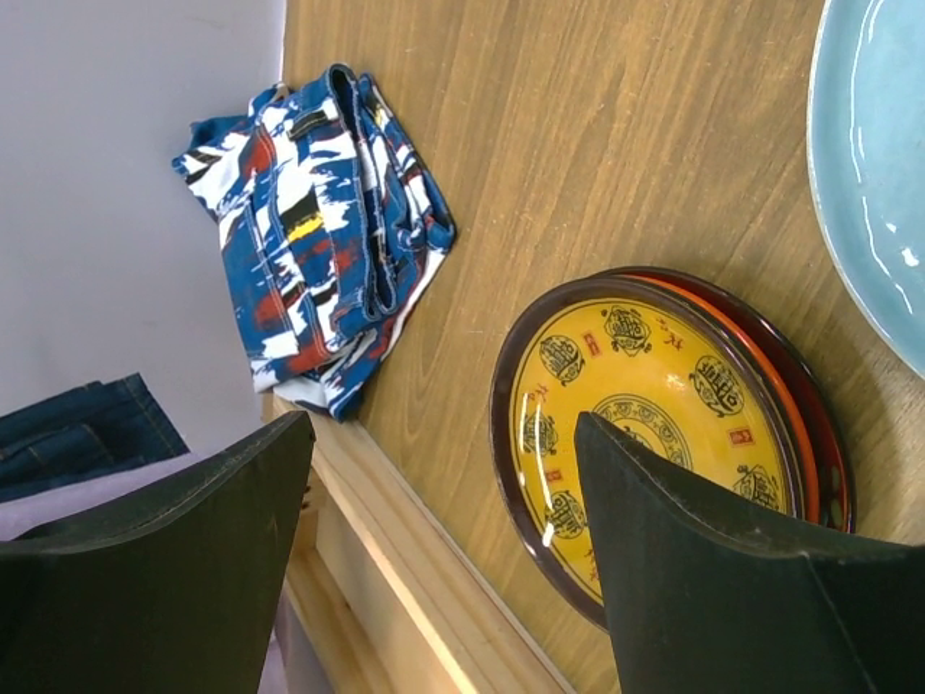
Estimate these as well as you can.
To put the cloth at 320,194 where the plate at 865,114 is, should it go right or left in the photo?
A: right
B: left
A
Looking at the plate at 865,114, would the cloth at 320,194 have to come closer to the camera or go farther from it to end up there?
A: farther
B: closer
B
